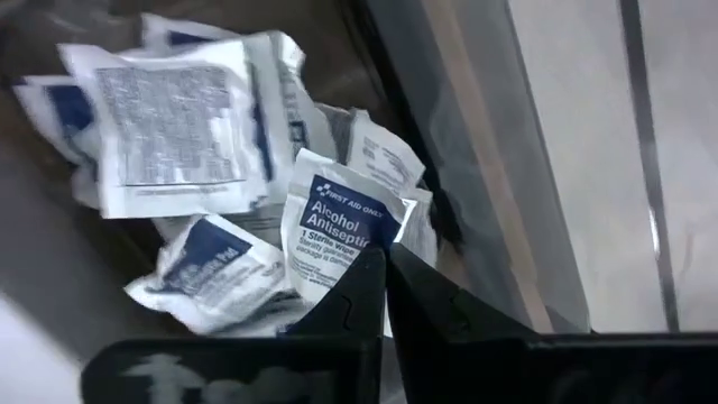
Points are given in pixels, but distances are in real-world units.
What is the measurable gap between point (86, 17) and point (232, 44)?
0.069m

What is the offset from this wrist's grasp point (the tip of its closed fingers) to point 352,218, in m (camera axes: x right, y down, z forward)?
(-0.012, -0.013, 0.009)

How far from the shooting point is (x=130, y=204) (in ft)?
0.354

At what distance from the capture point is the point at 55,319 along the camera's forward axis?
0.470ft

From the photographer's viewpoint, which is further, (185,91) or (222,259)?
(222,259)

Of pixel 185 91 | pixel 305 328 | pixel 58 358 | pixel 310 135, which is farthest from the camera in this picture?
pixel 58 358

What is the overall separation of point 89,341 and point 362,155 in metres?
0.137

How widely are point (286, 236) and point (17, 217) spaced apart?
10.3 cm

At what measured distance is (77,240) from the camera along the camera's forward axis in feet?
0.466

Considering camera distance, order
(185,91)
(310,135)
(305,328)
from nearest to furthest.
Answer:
1. (305,328)
2. (185,91)
3. (310,135)

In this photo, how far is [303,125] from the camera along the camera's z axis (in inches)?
4.54

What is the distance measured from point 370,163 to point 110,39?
10.3 cm

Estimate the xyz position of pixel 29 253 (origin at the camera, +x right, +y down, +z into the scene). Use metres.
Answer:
(-0.125, 0.019, 0.137)

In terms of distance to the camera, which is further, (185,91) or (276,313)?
(276,313)

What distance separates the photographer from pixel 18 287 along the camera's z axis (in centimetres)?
13.7

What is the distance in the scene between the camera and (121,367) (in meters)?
0.033

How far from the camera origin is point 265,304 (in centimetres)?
13.3

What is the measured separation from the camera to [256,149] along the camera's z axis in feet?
0.366

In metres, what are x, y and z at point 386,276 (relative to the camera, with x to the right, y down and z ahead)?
(0.007, 0.018, 0.091)

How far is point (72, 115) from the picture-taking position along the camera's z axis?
0.407ft

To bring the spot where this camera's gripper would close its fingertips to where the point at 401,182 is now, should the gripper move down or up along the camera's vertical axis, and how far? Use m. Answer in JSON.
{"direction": "up", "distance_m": 0.027}

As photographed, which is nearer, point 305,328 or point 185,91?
point 305,328

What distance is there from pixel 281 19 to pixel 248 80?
53mm

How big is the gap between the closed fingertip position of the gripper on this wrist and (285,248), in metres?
0.039

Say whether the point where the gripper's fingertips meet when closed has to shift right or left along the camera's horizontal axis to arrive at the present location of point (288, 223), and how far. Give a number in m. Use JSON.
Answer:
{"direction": "left", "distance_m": 0.034}

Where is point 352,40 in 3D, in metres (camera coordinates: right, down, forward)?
(-0.002, -0.067, 0.152)

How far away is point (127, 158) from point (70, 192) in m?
0.054
